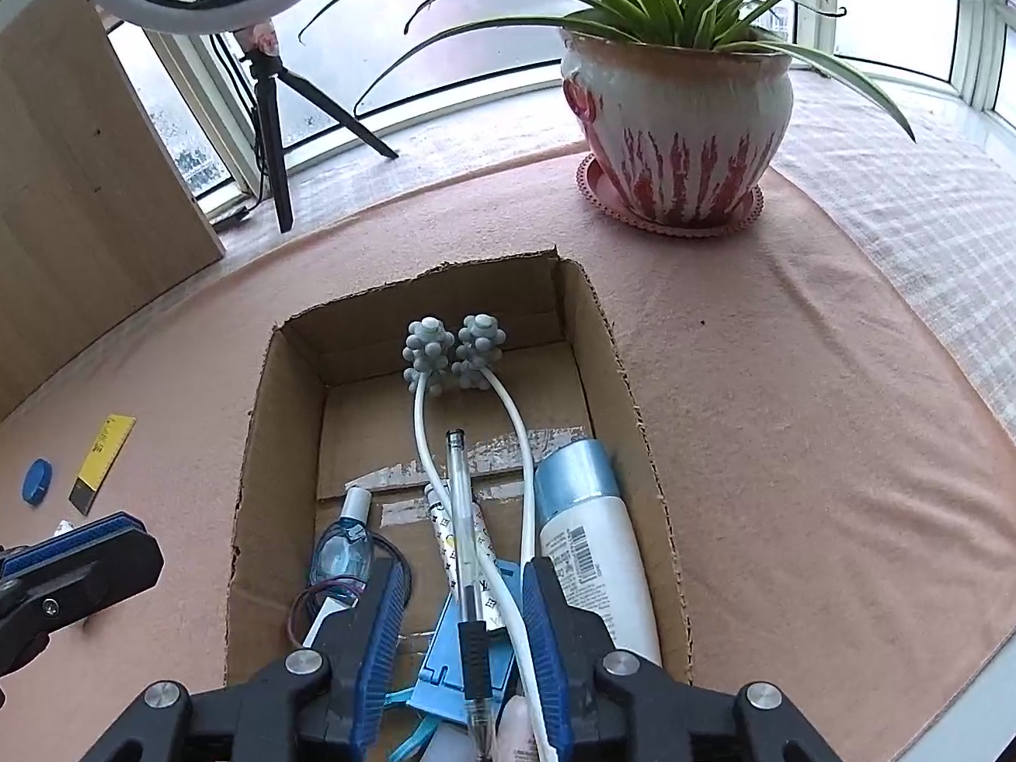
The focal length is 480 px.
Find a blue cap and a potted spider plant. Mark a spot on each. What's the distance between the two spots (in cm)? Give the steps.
Blue cap: at (572, 474), depth ≈ 19.3 cm
Potted spider plant: at (676, 85), depth ≈ 18.5 cm
Gap across the image ≈ 21.9 cm
Depth gap = 19.3 - 18.5 = 0.8 cm
Straight-line distance = √(gap across the image² + depth gap²) = √(21.9² + 0.8²) = 21.9 cm
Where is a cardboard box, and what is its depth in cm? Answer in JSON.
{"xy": [331, 419], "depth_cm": 28.2}
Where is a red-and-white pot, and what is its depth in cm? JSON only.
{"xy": [684, 128], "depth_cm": 20.5}
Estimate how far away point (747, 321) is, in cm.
25.2
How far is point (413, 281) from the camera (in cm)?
23.6
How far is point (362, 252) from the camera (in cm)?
36.7
